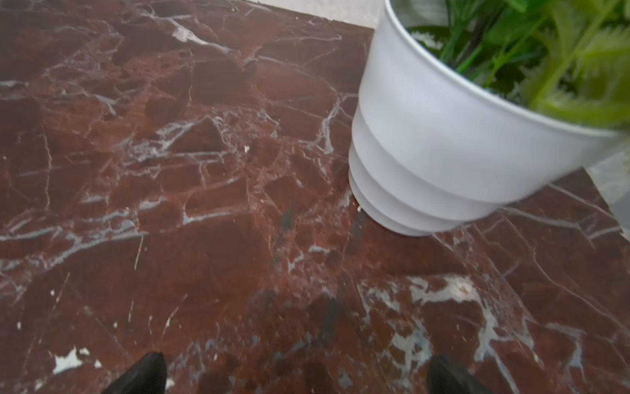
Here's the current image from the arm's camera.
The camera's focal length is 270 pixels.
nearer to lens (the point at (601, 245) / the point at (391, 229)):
The point at (391, 229)
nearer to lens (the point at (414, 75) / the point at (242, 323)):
The point at (414, 75)
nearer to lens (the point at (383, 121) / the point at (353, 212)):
The point at (383, 121)
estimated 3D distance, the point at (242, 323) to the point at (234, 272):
1 in
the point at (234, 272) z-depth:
6 in
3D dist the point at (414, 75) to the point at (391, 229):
4 in
